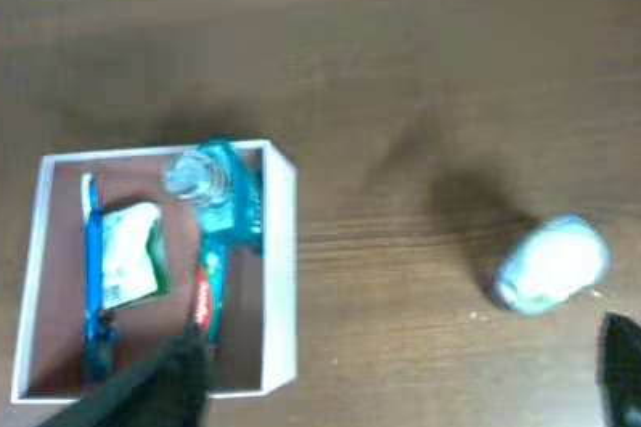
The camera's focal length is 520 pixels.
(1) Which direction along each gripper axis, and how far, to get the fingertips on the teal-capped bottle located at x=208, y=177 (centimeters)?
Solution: left: 11.1 cm, down: 7.3 cm and forward: 21.7 cm
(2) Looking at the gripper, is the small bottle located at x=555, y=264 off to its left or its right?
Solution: right
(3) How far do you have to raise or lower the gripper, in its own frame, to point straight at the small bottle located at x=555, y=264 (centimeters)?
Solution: down: 11.2 cm
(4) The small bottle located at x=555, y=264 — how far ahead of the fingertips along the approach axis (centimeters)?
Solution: ~18.3 cm
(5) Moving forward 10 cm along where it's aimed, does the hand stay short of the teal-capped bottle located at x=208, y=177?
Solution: yes
